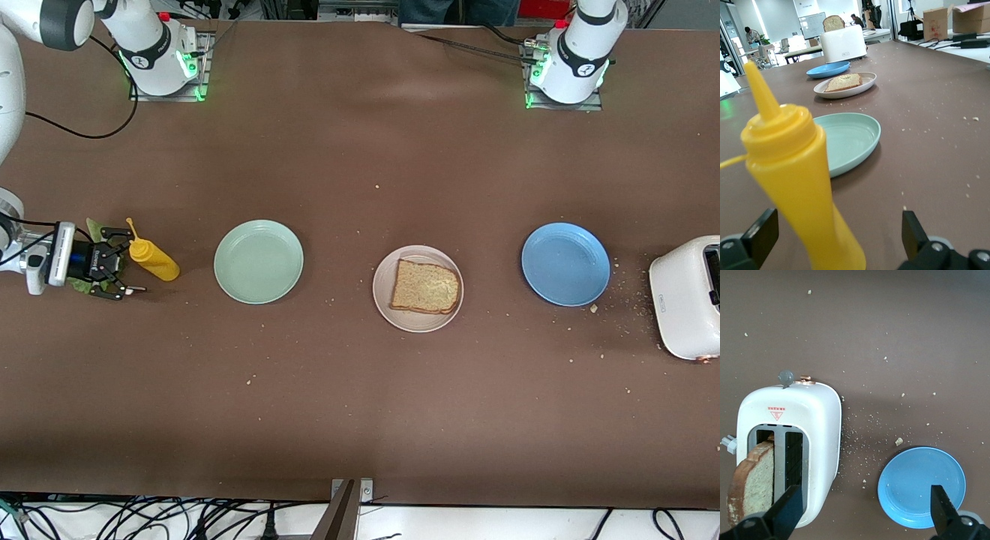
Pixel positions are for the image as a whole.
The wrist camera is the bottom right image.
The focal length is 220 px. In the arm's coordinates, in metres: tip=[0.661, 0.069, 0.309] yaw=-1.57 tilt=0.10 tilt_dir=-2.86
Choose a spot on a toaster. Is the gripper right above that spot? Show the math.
Toaster: at (820, 422)
Where the gripper would land: (872, 409)
Gap right in the picture ≈ -0.074 m
Gap up in the picture ≈ 0.012 m (measured in the arm's xy plane; from this camera angle, the point appears below the landing spot)
Picture right, in the arm's axes = (cos(yaw), sin(yaw)) = (cos(-1.57), sin(-1.57)) = (0.001, -1.000)
Picture up, in the arm's axes = (-sin(yaw), cos(yaw)) = (1.000, 0.001)
Move = gap right × picture right + gap up × picture up = -0.074 × (0.001, -1.000) + 0.012 × (1.000, 0.001) = (0.012, 0.074) m
New position = tip + move = (0.661, 0.069) + (0.012, 0.074) = (0.673, 0.143) m
Length of the move = √(0.012² + 0.074²) = 0.075 m
Lined up (within 0.02 m)? 0.075 ≥ 0.02, so no
